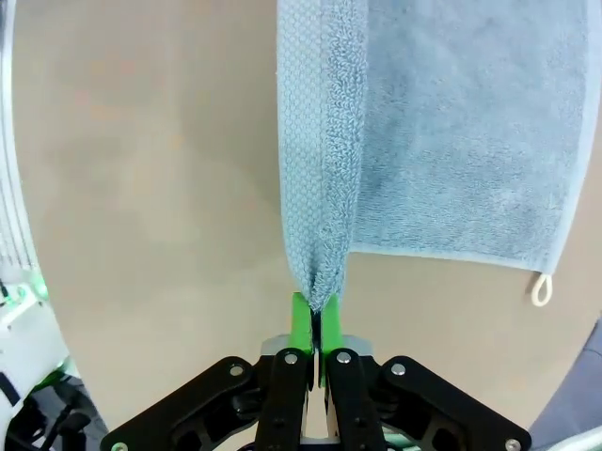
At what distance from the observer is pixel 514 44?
177mm

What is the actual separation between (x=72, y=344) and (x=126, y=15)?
33.8cm

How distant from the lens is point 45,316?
43.5cm

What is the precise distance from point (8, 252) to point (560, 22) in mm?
780

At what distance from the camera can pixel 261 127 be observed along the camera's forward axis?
0.700ft

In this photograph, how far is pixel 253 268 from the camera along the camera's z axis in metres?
0.26

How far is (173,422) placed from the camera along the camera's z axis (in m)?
0.08

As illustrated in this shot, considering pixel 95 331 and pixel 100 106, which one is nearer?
pixel 100 106

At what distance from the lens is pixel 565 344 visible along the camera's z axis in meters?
0.28

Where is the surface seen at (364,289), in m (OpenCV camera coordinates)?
(0.048, 0.044, 0.257)

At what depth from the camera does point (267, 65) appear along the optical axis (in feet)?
0.65

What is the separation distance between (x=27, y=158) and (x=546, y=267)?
0.47 meters

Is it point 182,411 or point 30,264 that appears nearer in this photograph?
point 182,411

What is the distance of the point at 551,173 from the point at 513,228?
2.17 inches

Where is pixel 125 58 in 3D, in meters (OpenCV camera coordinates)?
(-0.125, -0.123, 0.196)

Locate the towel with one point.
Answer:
[442, 123]

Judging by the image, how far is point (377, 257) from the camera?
0.24 m

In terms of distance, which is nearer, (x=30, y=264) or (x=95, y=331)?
(x=95, y=331)
